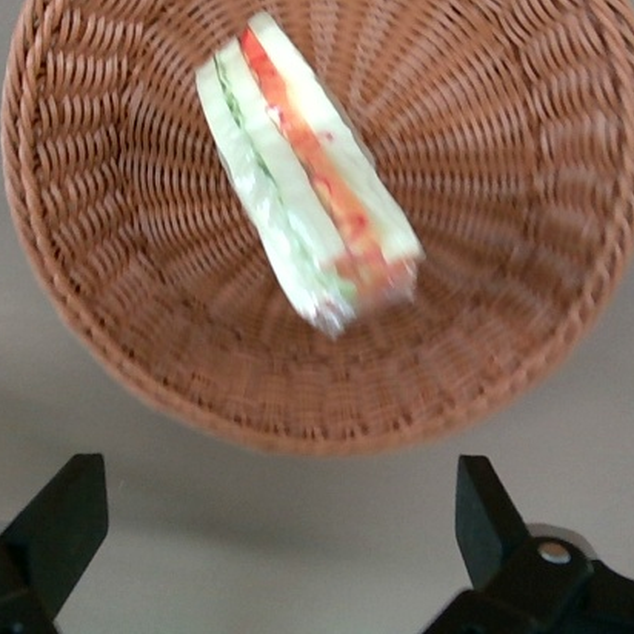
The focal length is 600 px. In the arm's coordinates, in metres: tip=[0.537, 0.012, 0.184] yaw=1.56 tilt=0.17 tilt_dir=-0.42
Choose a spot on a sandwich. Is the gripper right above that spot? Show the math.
Sandwich: at (310, 197)
Where the gripper would land: (328, 262)
Gap right in the picture ≈ 0.001 m
Gap up in the picture ≈ 0.058 m
Picture right, in the arm's axes = (cos(yaw), sin(yaw)) = (cos(1.56), sin(1.56)) = (0.011, 1.000)
Picture up, in the arm's axes = (-sin(yaw), cos(yaw)) = (-1.000, 0.011)
Move = gap right × picture right + gap up × picture up = 0.001 × (0.011, 1.000) + 0.058 × (-1.000, 0.011) = (-0.058, 0.002) m
Target = tip + move = (0.537, 0.012) + (-0.058, 0.002) = (0.479, 0.014) m
Distance to move = √((-0.058)² + 0.002²) = 0.058 m
Lined up (within 0.02 m)? 0.058 ≥ 0.02, so no
